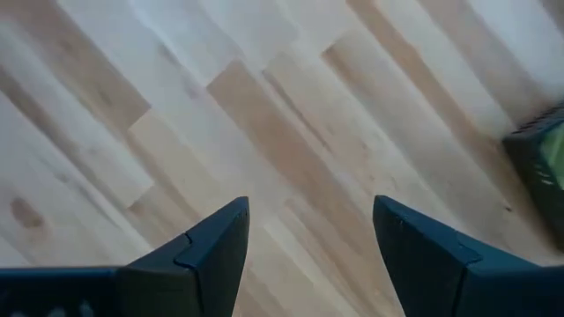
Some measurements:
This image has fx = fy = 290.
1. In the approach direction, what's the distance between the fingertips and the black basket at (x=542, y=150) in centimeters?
About 11.6 centimeters
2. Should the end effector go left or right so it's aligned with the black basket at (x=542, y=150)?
Right
